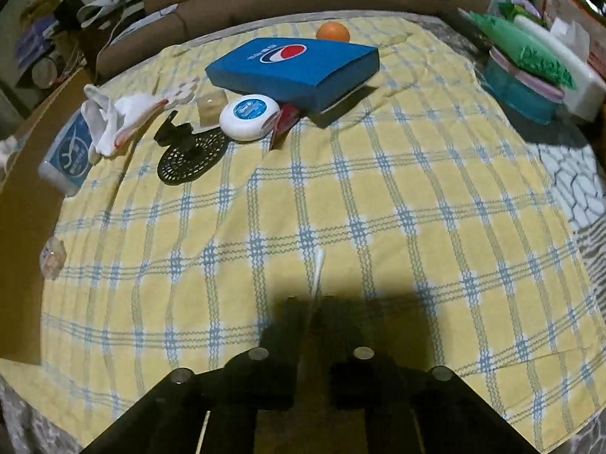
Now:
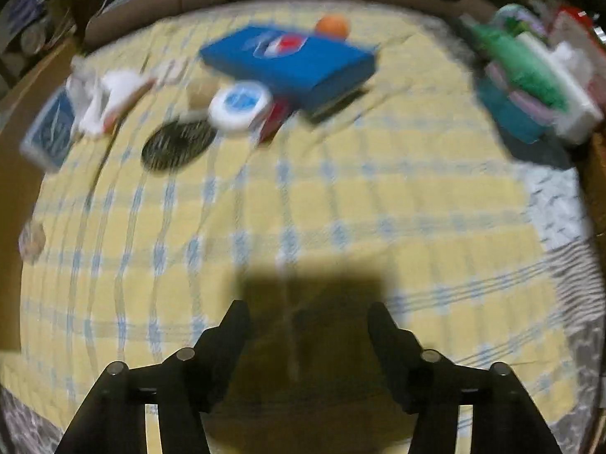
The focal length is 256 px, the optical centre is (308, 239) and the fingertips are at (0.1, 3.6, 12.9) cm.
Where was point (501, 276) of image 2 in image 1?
[530, 260]
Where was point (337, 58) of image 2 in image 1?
[340, 57]
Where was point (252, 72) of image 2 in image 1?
[258, 81]
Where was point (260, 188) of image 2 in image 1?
[274, 189]
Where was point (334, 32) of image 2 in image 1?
[335, 37]
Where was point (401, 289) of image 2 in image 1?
[427, 281]
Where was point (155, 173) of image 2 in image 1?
[171, 185]
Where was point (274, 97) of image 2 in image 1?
[282, 102]
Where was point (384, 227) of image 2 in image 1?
[403, 219]
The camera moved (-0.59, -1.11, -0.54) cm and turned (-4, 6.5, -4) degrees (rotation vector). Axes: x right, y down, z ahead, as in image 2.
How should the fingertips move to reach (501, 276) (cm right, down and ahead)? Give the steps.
Match in image 1: (530, 260)
Lens distortion: too large to triangulate
Estimated depth ≈ 13.8 cm
Right of the camera ≈ 13.3 cm
Down from the camera ≈ 2.6 cm
From the fingertips = (right, down, depth) - fingertips = (13.3, 2.6, 13.8) - (0.1, 3.6, 12.9) = (13.2, -1.0, 0.9) cm
Between the fingers? no
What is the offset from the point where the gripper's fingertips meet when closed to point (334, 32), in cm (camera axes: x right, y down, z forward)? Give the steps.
Match in image 1: (335, 37)
Lens distortion: too large to triangulate
Estimated depth ≈ 19.9 cm
Right of the camera ≈ 2.7 cm
Down from the camera ≈ -21.5 cm
From the fingertips = (right, down, depth) - fingertips = (2.7, -21.5, 19.9) - (0.1, 3.6, 12.9) = (2.6, -25.1, 7.0) cm
Between the fingers? no
